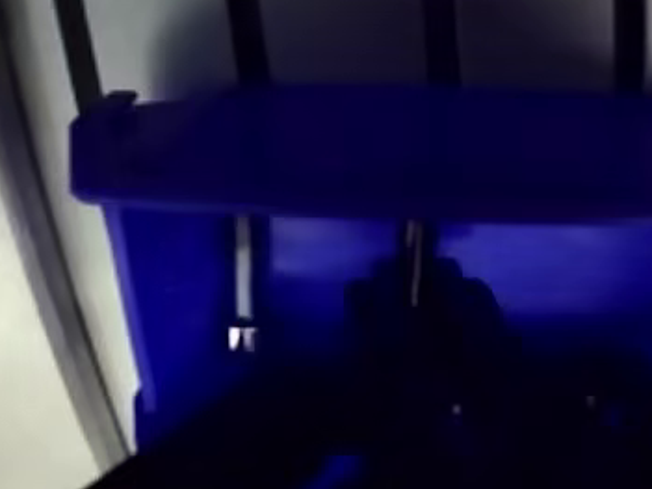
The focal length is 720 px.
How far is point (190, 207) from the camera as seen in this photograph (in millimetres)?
124

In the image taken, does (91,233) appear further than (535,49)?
Yes

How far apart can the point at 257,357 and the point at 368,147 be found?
3.81 inches

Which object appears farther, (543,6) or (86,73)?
(86,73)

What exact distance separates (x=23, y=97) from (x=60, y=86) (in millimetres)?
14

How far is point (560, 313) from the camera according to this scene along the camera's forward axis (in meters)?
0.201

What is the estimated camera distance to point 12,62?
192 millimetres

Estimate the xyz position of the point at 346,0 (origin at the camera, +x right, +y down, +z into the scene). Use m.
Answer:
(0.006, -0.061, 0.172)

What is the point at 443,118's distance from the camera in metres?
0.156

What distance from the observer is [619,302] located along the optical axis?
19.8 cm

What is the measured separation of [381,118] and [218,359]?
9.3 centimetres

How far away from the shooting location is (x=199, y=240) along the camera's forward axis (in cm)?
19.4

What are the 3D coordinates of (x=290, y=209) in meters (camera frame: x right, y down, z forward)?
(-0.006, -0.006, 0.119)

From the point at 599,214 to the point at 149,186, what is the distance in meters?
0.078

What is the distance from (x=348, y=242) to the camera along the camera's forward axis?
20.1cm

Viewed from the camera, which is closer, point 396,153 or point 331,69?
point 396,153

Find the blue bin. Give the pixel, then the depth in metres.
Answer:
(396, 158), 0.134 metres

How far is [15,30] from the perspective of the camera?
187 millimetres
